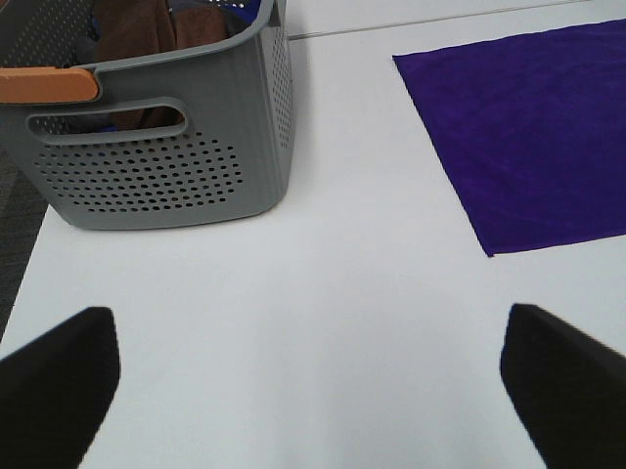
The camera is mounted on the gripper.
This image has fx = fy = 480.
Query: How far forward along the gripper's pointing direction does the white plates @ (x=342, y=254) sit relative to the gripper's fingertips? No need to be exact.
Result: No white plates in view
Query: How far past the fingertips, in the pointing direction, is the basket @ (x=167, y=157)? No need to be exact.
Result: 29 cm
